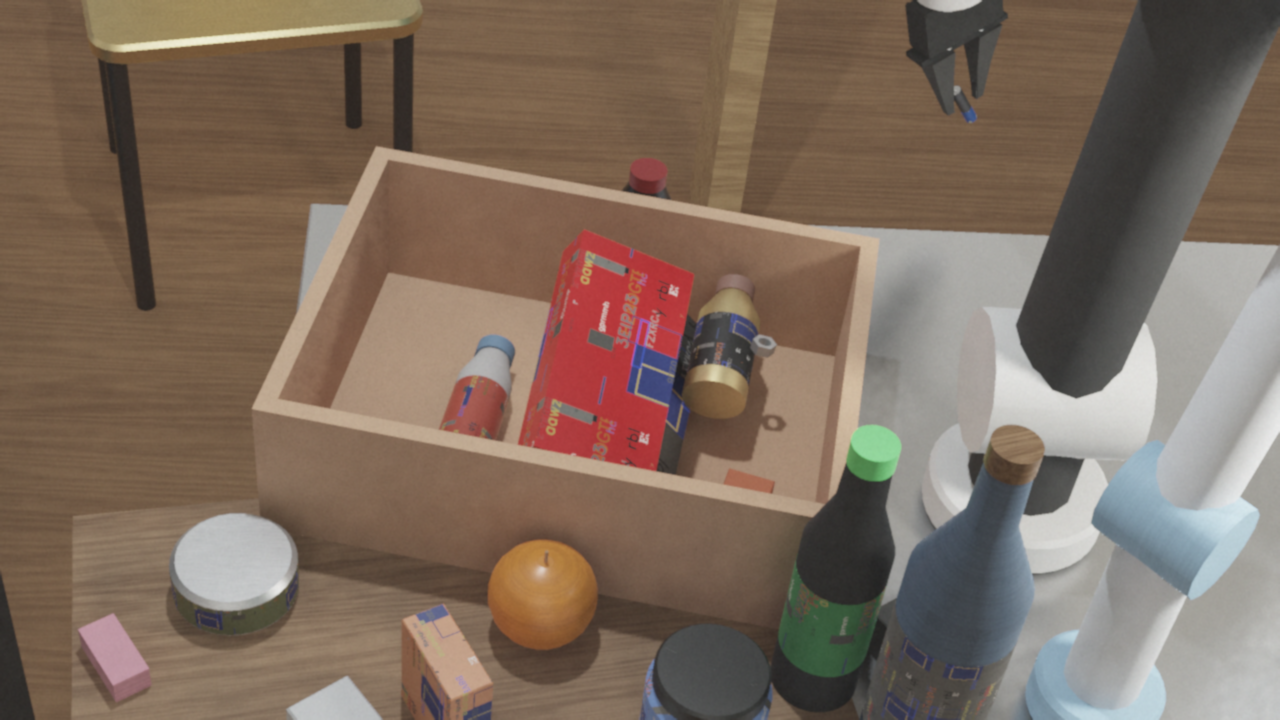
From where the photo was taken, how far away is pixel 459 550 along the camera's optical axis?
1252mm

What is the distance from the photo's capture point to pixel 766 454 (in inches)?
53.88

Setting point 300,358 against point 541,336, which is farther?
point 541,336

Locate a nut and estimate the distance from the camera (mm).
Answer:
(763, 346), 1341 mm

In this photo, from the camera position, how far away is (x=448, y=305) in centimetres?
145.6

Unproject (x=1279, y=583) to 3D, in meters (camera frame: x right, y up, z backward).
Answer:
(0.475, -0.166, -1.330)

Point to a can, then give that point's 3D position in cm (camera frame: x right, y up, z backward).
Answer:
[234, 574], at (-27.1, -14.3, -119.6)

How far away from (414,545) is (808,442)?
0.321 metres

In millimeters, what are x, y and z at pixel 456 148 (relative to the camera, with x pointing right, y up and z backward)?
(-304, 350, -2965)

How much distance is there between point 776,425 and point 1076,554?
0.246 metres

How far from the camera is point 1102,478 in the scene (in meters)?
1.342

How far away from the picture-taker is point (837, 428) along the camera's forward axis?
1.230 meters

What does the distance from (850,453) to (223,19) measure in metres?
1.548

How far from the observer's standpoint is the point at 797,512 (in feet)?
3.839

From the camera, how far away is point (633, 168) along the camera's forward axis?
1435 mm

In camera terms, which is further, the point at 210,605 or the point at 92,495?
the point at 92,495

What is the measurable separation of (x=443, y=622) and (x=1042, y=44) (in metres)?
2.525

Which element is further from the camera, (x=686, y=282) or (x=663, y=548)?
(x=686, y=282)

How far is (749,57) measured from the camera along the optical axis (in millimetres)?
2535
